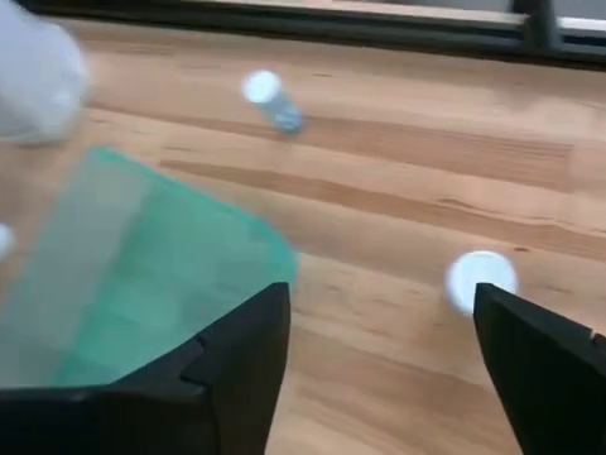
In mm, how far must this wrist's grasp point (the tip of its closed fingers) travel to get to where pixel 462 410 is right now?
207

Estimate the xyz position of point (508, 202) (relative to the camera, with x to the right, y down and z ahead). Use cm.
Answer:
(14.9, -1.8, 28.2)

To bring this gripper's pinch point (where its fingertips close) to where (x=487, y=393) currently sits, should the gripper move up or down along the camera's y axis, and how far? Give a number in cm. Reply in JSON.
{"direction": "down", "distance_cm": 9.3}

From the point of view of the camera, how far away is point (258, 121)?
36.9 centimetres

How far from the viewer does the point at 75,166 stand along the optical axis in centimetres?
42.9

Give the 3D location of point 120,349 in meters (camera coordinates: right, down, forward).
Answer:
(-0.154, 0.104, 0.364)

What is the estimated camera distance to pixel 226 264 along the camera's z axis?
34.8 centimetres

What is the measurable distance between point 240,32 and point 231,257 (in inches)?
8.45

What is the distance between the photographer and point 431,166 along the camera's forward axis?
1.007 ft

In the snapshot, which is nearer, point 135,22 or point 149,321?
point 149,321

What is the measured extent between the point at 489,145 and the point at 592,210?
85 millimetres

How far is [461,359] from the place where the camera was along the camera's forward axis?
0.271 metres

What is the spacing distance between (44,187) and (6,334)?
0.143 m

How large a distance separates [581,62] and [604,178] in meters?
0.091

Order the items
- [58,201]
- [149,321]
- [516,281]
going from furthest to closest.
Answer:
[58,201]
[149,321]
[516,281]

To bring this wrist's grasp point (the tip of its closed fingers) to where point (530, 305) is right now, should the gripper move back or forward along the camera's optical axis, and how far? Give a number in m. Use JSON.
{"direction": "back", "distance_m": 0.023}

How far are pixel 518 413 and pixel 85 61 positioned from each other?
0.508 meters

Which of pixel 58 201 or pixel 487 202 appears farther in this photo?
pixel 58 201

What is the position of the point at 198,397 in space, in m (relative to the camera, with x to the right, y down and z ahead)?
(-0.014, 0.023, 0.057)

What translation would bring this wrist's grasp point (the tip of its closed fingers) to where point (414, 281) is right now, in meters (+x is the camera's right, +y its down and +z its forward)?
(0.060, 0.021, 0.186)

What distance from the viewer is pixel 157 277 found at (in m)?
0.368

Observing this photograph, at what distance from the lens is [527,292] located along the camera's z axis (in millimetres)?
265

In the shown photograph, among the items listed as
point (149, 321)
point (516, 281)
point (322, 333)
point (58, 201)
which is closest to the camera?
point (516, 281)

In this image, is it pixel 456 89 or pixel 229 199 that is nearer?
pixel 456 89

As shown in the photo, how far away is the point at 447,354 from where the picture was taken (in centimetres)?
27.4

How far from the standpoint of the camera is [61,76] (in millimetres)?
421

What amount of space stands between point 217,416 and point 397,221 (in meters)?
0.261
